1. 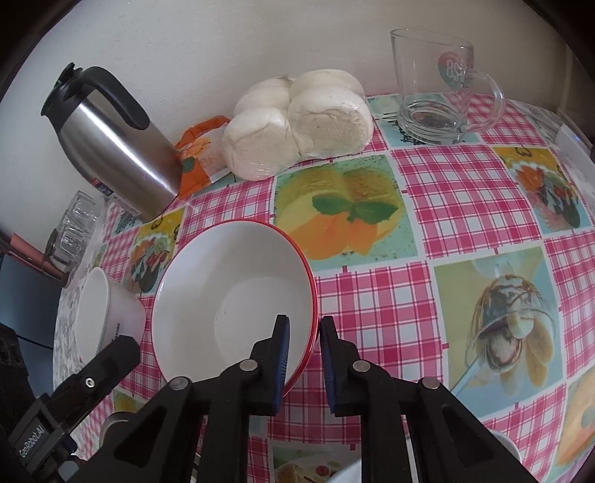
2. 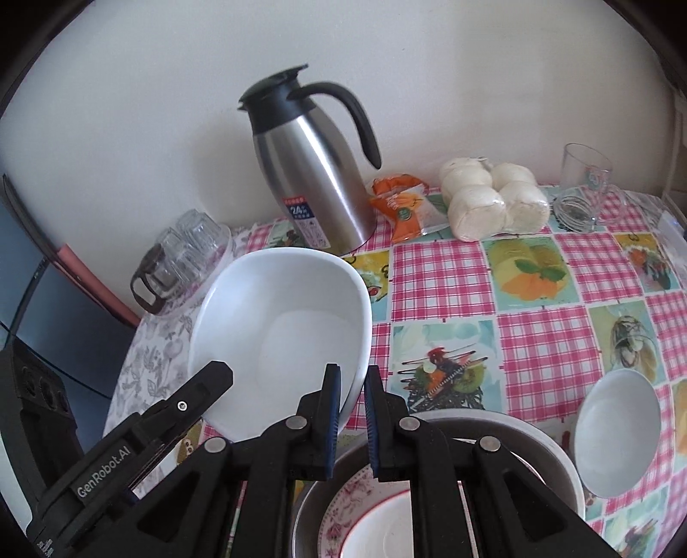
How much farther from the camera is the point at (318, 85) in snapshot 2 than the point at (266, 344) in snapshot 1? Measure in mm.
125 mm
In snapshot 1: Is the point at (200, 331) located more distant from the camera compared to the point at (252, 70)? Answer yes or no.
no
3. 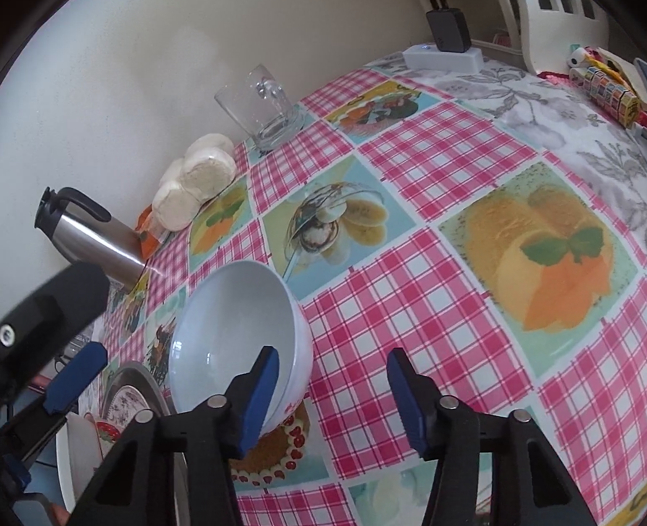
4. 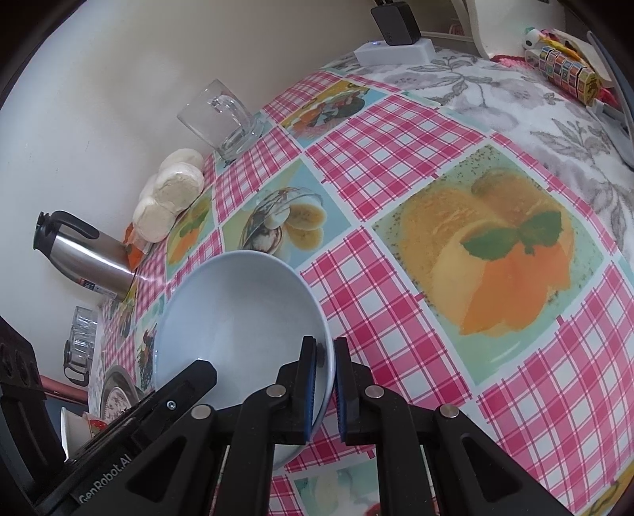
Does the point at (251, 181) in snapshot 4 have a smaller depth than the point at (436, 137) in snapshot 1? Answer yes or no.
no
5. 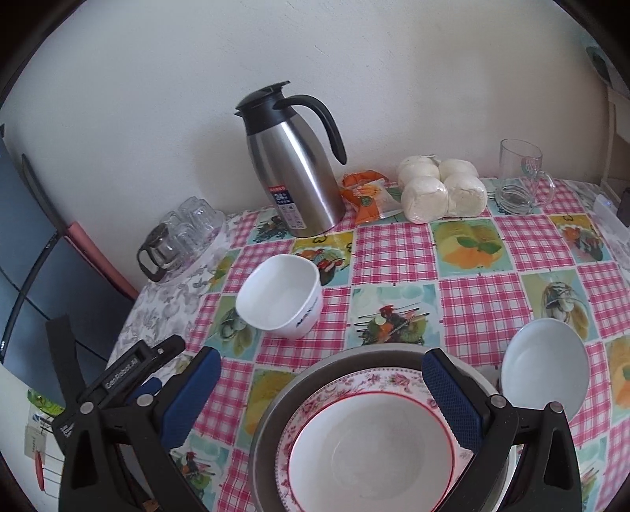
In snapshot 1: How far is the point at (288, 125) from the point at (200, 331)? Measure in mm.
around 185 mm
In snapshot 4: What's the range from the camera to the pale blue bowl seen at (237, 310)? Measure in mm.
around 142 mm
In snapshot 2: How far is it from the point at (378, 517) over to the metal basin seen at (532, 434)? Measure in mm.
around 122 mm
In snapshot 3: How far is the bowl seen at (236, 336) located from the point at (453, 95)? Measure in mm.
around 324 mm
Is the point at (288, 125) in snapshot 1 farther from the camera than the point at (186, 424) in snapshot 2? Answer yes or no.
yes
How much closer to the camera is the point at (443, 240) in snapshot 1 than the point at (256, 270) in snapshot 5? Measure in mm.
193 mm
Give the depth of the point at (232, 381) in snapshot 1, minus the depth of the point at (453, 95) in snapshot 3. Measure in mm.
-152 mm
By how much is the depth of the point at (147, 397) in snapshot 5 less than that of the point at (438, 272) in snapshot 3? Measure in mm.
83 mm
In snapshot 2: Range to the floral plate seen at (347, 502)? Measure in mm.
around 164 mm
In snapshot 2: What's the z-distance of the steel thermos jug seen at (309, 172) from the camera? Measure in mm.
around 294 mm
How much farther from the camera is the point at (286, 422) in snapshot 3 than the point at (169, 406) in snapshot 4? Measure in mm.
53 mm
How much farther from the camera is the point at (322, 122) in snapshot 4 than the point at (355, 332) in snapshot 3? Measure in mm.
74 mm
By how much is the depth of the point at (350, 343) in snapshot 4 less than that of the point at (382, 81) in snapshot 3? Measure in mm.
166 mm
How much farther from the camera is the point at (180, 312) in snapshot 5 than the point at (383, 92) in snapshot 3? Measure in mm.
167 mm
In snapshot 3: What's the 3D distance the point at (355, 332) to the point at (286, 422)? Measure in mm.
around 78 mm
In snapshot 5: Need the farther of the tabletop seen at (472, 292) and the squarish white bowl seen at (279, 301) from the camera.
the squarish white bowl
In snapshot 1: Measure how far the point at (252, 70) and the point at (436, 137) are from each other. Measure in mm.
around 267 mm
